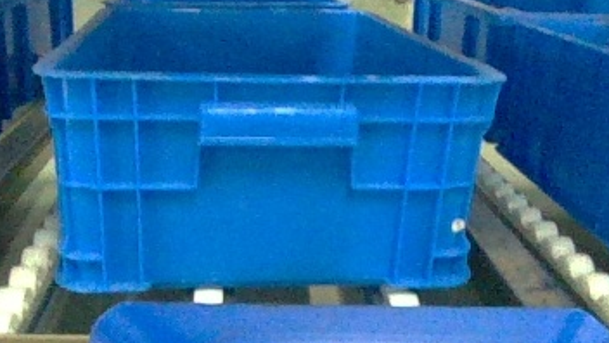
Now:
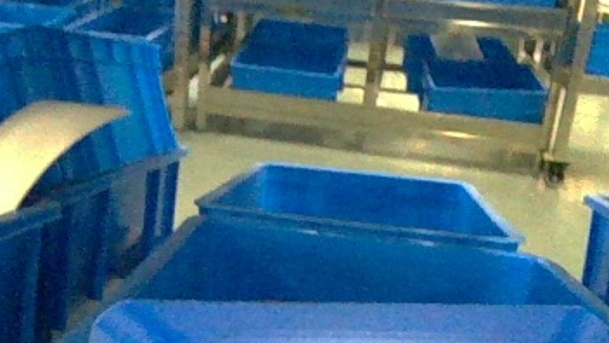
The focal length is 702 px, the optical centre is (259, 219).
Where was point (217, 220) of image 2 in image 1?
[120, 11]
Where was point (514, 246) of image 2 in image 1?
[346, 7]
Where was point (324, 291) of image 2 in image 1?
[211, 58]
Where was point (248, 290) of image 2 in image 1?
[153, 63]
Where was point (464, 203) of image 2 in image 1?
out of view
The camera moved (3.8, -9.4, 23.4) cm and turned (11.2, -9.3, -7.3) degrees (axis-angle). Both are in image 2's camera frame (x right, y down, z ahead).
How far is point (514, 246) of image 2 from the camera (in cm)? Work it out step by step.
Same point in image 1: (346, 7)
Lens distortion: small
With the camera's turn undone = (346, 7) rotated by (-11.2, 9.3, 7.3) degrees = (478, 165)
Shift in y = 165 − 246 = -81 px
Pixels from centre = 165 − 219 = -54 px
Depth = (focal length × move down − pixels from centre × move ahead) ÷ shift = (702 × (-9.4) − (-54) × 23.4) ÷ (-81) = (-6598.8 − (-1263.6)) ÷ (-81) = -5335.2 ÷ (-81) = 65.9 cm
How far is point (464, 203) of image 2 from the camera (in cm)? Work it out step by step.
Same point in image 1: out of view, so can't triangulate
Depth by eye ≈ 97.5 cm
